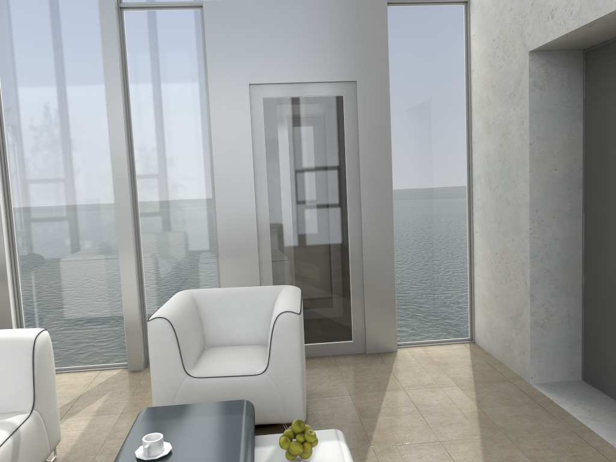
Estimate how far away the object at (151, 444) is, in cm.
199.6
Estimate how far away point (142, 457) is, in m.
2.00
